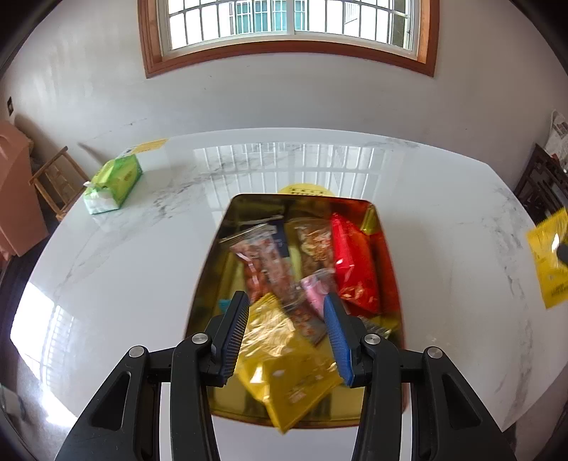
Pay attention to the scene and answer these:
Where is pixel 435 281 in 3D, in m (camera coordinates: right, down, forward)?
(0.193, 0.053, 0.228)

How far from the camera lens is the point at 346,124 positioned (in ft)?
3.329

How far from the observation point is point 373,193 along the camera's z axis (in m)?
0.343

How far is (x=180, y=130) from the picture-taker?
39.85 inches

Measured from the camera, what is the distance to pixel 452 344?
0.564ft

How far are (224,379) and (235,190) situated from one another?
1.058ft

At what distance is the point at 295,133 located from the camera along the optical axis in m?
0.506

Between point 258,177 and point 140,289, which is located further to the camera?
point 258,177

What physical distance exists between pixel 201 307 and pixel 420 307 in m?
0.234

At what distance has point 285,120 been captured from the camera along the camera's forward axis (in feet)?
3.314

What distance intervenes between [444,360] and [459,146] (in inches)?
63.23

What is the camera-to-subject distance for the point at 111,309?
0.206 metres

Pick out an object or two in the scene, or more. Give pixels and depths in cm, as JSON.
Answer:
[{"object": "green tissue pack", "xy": [113, 184], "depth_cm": 31.8}, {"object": "red packet", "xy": [355, 266], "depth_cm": 20.6}, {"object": "yellow packet", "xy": [291, 369], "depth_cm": 12.8}, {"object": "pink wrapper", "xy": [314, 287], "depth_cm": 18.5}, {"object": "gold tin tray", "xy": [207, 270], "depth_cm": 19.7}]

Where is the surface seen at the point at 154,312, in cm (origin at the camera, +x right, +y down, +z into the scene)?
(-15.1, 8.4, 21.0)

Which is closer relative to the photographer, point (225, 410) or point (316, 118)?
point (225, 410)

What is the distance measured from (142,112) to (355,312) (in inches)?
54.28

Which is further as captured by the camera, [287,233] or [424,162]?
[424,162]

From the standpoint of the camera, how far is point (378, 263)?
0.225 meters
